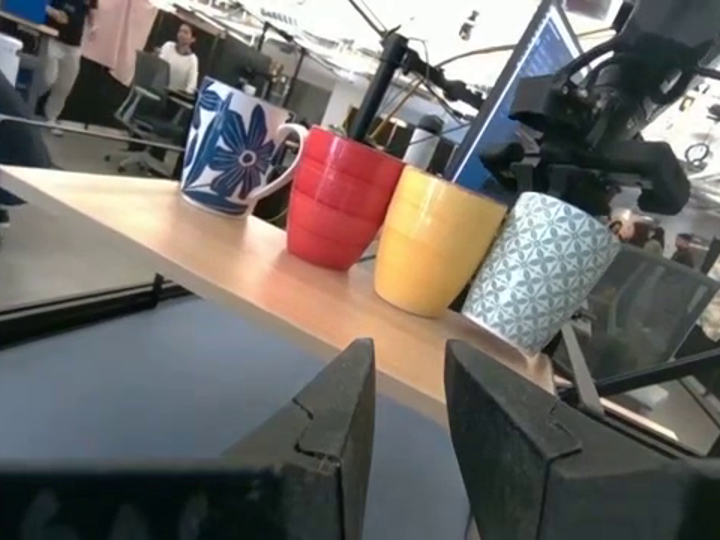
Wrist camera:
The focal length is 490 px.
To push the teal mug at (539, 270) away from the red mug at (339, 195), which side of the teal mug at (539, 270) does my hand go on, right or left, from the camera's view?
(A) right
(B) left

(B)

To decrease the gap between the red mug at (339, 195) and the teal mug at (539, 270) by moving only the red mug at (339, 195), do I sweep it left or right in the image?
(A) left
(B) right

(B)

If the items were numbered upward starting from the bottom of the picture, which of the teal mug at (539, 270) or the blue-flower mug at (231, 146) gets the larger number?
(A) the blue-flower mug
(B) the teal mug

(A)

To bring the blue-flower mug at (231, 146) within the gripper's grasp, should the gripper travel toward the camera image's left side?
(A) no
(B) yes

(B)

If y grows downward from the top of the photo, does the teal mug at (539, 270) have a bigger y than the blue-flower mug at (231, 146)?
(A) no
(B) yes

(B)

